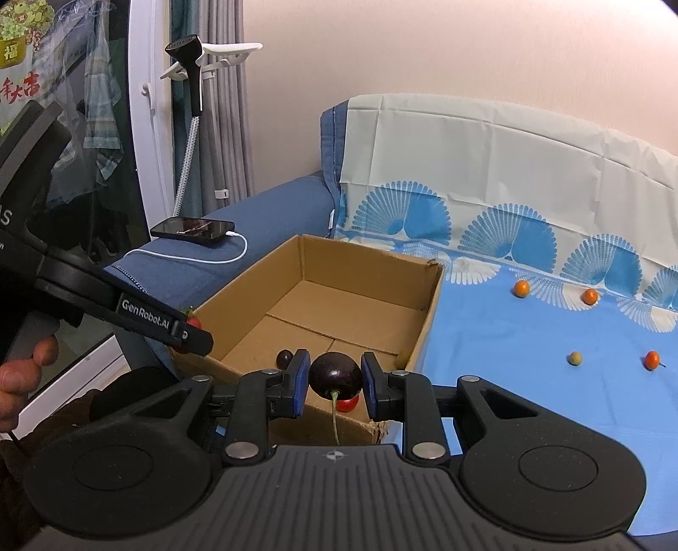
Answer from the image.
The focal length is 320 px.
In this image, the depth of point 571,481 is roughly 3.8cm.
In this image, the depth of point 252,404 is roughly 7.7cm.
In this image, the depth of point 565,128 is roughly 57.2cm.
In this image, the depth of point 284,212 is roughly 69.3cm.
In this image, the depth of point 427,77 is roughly 77.4cm.
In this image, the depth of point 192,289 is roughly 44.8cm.
